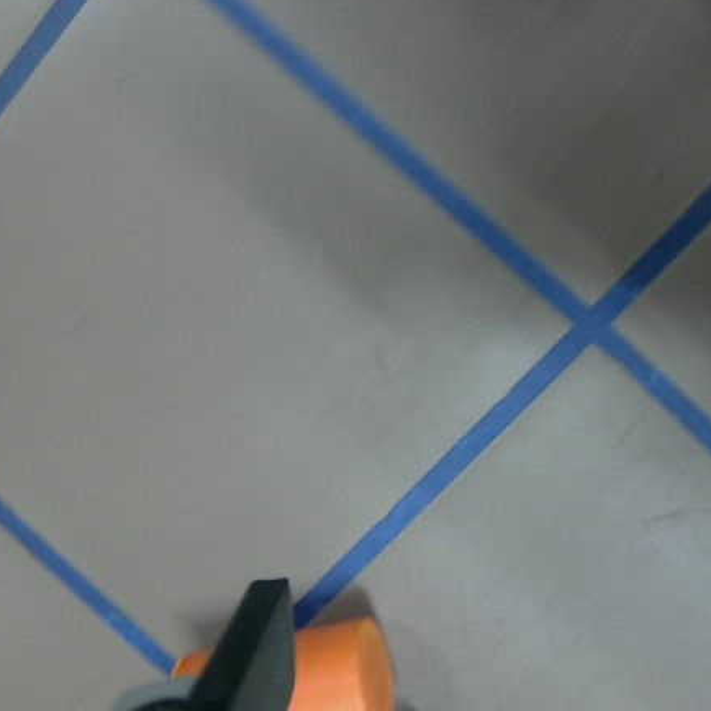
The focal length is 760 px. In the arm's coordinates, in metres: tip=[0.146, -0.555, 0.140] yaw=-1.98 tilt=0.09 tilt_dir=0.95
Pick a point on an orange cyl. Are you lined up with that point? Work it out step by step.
Orange cyl: at (343, 665)
Where the gripper would land: (524, 425)
Offset right in the image ≈ -0.070 m
Offset up in the image ≈ -0.085 m
Image right, in the arm's axes = (cos(yaw), sin(yaw)) = (cos(-1.98), sin(-1.98)) = (-0.398, -0.917)
Image up, in the arm's axes = (-sin(yaw), cos(yaw)) = (0.917, -0.398)
Move = offset right * image right + offset up * image up = -0.070 * (-0.398, -0.917) + (-0.085) * (0.917, -0.398) = (-0.050, 0.098) m
Target = tip + move = (0.146, -0.555) + (-0.050, 0.098) = (0.096, -0.457) m
Distance to move = sqrt((-0.050)^2 + 0.098^2) = 0.110 m
Lined up (within 0.02 m)? 0.110 >= 0.02, so no
